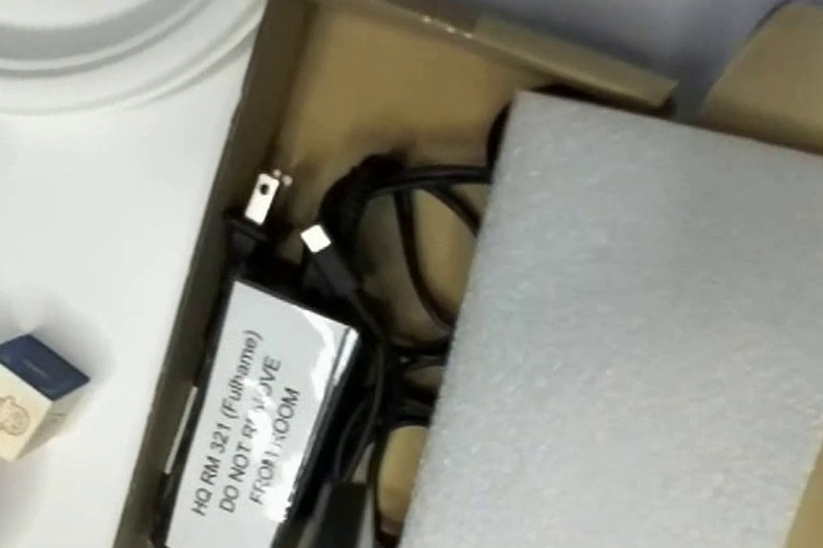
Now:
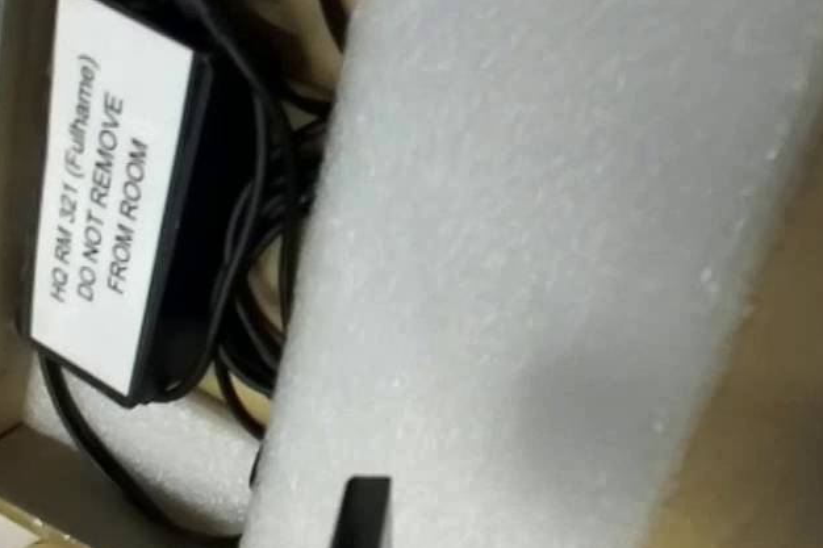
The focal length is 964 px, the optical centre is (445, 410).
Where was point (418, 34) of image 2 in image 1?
[529, 315]
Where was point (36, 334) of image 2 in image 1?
[170, 542]
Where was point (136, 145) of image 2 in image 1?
[288, 392]
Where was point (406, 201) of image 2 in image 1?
[521, 423]
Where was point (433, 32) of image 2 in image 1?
[540, 313]
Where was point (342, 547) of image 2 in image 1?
on the gripper
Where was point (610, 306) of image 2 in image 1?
[682, 486]
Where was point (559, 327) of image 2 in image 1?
[644, 502]
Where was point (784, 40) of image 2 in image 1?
[787, 323]
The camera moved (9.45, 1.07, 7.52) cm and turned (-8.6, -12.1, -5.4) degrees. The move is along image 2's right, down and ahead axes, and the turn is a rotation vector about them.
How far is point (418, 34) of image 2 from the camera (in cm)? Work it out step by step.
In image 1: (529, 315)
Lens distortion: small
Corrected for the turn = (529, 315) rotated by (8.6, 12.1, 5.4) degrees = (763, 177)
Shift in x = 763 - 418 = 345 px
Pixels from centre = 763 - 445 = 318 px
Depth = (focal length · move right - pixels from centre · move ahead) / shift = (964 · 9.45 - 318 · 7.52) / 345 = (9109.8 - 2391.36) / 345 = 6718.44 / 345 = 19.5 cm
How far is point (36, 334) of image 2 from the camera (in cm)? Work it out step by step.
In image 1: (170, 542)
Lens distortion: small
Corrected for the turn = (170, 542) rotated by (8.6, 12.1, 5.4) degrees = (378, 378)
Shift in x = 378 - 36 = 342 px
Pixels from centre = 378 - 445 = -67 px
Depth = (focal length · move right - pixels from centre · move ahead) / shift = (964 · 9.45 - (-67) · 7.52) / 342 = (9109.8 - (-503.84)) / 342 = 9613.64 / 342 = 28.1 cm
